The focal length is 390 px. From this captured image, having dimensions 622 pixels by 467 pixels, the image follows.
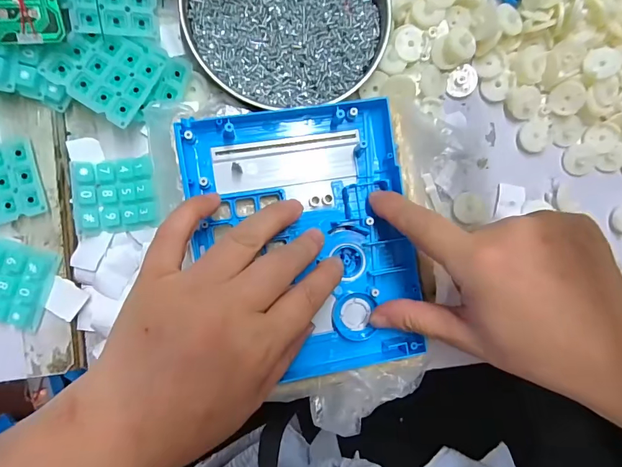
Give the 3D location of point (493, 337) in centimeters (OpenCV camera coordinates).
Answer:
(8.9, 5.1, 18.9)

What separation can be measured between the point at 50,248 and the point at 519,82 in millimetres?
345

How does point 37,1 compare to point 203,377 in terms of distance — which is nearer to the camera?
point 203,377

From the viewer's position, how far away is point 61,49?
9.43 inches

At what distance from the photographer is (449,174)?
0.928 ft

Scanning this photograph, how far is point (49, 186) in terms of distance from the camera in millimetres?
250

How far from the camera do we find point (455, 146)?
0.911 ft

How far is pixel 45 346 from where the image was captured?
0.248 metres

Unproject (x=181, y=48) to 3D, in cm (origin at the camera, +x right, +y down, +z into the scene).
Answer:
(-8.8, -12.5, 26.4)

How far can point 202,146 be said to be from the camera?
0.785ft

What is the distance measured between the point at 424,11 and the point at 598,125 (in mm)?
157

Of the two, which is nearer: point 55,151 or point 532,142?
point 55,151

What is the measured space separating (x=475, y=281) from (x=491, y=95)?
17.5 cm

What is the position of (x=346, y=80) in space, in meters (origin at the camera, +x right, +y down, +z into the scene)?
(0.024, -0.106, 0.270)

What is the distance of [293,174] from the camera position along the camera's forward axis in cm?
25.3

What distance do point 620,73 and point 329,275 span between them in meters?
0.266

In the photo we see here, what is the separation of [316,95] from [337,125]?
0.124 ft

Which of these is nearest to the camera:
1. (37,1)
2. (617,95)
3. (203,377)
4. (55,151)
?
(203,377)

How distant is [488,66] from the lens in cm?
28.9

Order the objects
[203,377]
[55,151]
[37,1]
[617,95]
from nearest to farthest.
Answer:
[203,377]
[37,1]
[55,151]
[617,95]

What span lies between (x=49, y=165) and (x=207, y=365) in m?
0.179

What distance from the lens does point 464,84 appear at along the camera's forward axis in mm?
286
